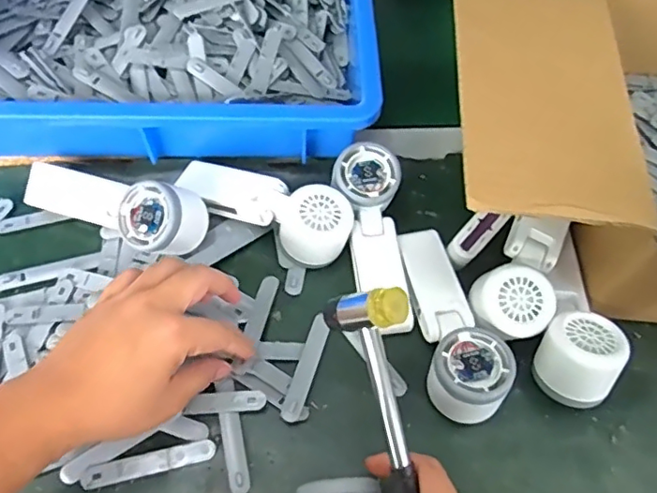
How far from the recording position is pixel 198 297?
41.0 centimetres

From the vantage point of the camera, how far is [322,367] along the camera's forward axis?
468mm

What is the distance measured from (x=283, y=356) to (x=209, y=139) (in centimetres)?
21.2

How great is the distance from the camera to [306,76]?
56.8 centimetres

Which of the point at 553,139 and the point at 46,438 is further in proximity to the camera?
the point at 553,139

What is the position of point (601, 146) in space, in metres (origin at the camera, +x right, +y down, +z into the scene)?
(0.197, -0.072, 0.412)

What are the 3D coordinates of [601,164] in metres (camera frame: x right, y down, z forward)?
(0.192, -0.058, 0.402)

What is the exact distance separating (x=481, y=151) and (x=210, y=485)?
0.31 metres

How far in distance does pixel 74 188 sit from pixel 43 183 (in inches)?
1.04

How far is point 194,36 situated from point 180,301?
0.943 feet

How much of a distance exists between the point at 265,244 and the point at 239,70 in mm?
176

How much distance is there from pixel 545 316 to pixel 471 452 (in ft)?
0.39

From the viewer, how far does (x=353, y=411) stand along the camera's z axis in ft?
1.49

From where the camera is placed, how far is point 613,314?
48.2 cm

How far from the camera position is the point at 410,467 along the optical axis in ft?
1.20

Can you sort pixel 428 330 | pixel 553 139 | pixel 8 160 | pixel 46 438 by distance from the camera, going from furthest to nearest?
pixel 8 160 → pixel 428 330 → pixel 553 139 → pixel 46 438

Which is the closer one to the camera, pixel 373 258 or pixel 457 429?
pixel 457 429

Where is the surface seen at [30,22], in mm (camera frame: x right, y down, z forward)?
(-290, -217, 556)

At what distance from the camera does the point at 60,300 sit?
48.5cm

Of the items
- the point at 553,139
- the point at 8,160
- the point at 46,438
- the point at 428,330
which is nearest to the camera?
the point at 46,438

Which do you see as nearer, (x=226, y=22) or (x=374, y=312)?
(x=374, y=312)

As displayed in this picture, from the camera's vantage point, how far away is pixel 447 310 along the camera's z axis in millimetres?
469

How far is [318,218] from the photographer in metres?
0.48
